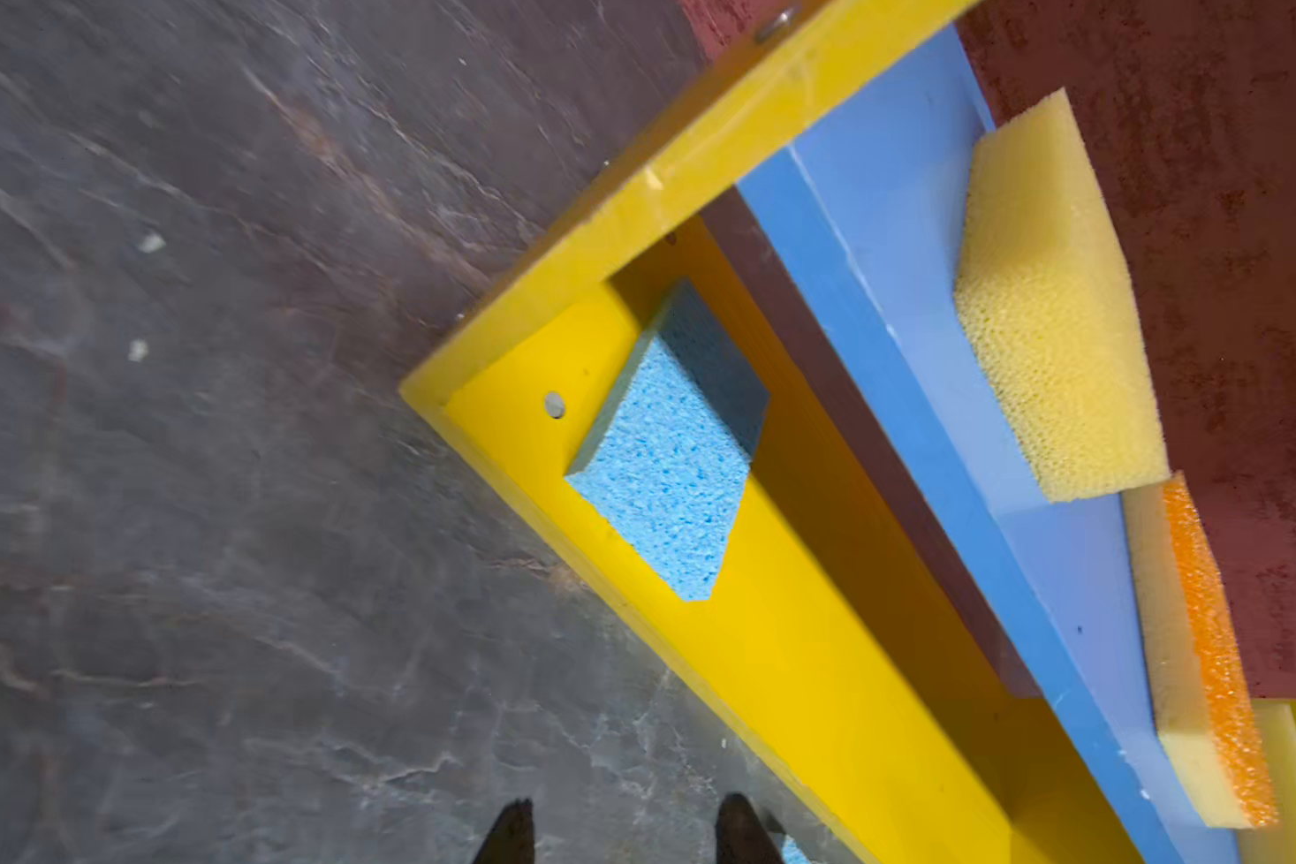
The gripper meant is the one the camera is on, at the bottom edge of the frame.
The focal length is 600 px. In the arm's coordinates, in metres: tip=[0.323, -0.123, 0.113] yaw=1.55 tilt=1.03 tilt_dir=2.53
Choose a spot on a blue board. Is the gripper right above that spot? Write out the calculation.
Blue board: at (859, 197)
Going straight down, the gripper lands at: (363, 780)
Error right in the image ≈ 0.028 m
Error up in the image ≈ 0.108 m
Image right, in the arm's axes = (cos(yaw), sin(yaw)) = (cos(1.55), sin(1.55)) = (0.021, 1.000)
Image up, in the arm's axes = (-sin(yaw), cos(yaw)) = (-1.000, 0.021)
Move = error right × image right + error up × image up = 0.028 × (0.021, 1.000) + 0.108 × (-1.000, 0.021) = (-0.107, 0.030) m
Goal = tip + move = (0.323, -0.123) + (-0.107, 0.030) = (0.216, -0.093) m
Distance to move = √((-0.107)² + 0.030²) = 0.111 m
Lined up (within 0.02 m)? 0.111 ≥ 0.02, so no
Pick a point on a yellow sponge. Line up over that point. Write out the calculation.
Yellow sponge: at (1048, 311)
Going straight down, the gripper lands at: (363, 780)
Error right in the image ≈ 0.082 m
Error up in the image ≈ 0.099 m
Image right, in the arm's axes = (cos(yaw), sin(yaw)) = (cos(1.55), sin(1.55)) = (0.021, 1.000)
Image up, in the arm's axes = (-sin(yaw), cos(yaw)) = (-1.000, 0.021)
Move = error right × image right + error up × image up = 0.082 × (0.021, 1.000) + 0.099 × (-1.000, 0.021) = (-0.097, 0.084) m
Goal = tip + move = (0.323, -0.123) + (-0.097, 0.084) = (0.226, -0.039) m
Distance to move = √((-0.097)² + 0.084²) = 0.128 m
Lined up before moving (within 0.02 m)? 0.128 ≥ 0.02, so no
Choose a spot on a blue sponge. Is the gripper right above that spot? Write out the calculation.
Blue sponge: at (659, 469)
Going straight down, the gripper lands at: (363, 780)
Error right in the image ≈ 0.092 m
Error up in the image ≈ 0.102 m
Image right, in the arm's axes = (cos(yaw), sin(yaw)) = (cos(1.55), sin(1.55)) = (0.021, 1.000)
Image up, in the arm's axes = (-sin(yaw), cos(yaw)) = (-1.000, 0.021)
Move = error right × image right + error up × image up = 0.092 × (0.021, 1.000) + 0.102 × (-1.000, 0.021) = (-0.100, 0.094) m
Goal = tip + move = (0.323, -0.123) + (-0.100, 0.094) = (0.223, -0.029) m
Distance to move = √((-0.100)² + 0.094²) = 0.137 m
Lined up (within 0.02 m)? 0.137 ≥ 0.02, so no
